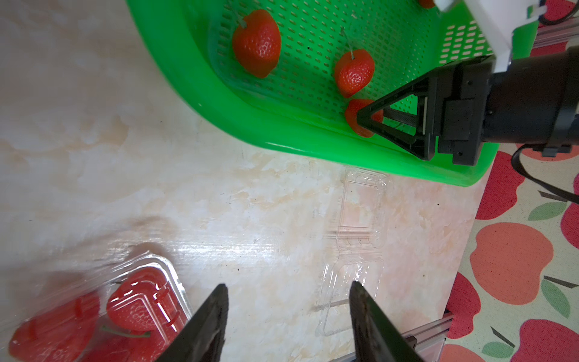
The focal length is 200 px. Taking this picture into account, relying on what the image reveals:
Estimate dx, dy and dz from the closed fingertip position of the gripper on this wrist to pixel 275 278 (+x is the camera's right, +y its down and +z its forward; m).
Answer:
(-0.013, 0.064, 0.150)

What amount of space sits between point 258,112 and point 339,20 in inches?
7.16

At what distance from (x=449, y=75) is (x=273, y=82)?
0.448ft

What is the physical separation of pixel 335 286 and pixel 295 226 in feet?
0.42

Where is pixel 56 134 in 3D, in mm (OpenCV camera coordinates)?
(-153, -27, 134)

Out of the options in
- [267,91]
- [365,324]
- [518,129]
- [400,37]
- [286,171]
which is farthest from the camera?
[400,37]

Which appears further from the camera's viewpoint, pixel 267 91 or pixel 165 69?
pixel 267 91

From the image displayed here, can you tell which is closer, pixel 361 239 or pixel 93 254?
pixel 93 254

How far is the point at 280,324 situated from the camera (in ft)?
0.86

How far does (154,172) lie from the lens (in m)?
0.17

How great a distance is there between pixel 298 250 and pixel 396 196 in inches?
7.57

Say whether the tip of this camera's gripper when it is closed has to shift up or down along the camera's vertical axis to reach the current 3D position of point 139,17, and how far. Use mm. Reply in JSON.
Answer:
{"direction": "up", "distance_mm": 105}

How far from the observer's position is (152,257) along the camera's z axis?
0.18 meters

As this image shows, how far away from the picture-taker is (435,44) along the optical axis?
0.29m

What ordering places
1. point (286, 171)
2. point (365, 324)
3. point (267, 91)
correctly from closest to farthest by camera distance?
point (365, 324), point (267, 91), point (286, 171)

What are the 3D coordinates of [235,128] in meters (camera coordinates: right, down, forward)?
(-0.024, -0.022, 0.095)

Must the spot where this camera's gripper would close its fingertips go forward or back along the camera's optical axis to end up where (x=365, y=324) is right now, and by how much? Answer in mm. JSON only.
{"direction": "back", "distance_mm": 20}

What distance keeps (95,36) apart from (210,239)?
16.5cm

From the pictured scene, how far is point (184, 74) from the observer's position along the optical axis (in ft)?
0.27

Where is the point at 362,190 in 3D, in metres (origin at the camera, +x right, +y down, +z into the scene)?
(0.109, 0.017, 0.291)

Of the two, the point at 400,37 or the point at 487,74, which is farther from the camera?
the point at 400,37

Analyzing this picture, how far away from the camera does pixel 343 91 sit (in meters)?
0.22

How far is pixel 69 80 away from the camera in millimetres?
132

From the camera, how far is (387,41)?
0.25 meters

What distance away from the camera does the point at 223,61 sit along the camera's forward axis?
169 millimetres

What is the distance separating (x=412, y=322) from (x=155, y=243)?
55.5 centimetres

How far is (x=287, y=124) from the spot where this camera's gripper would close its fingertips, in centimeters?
7.8
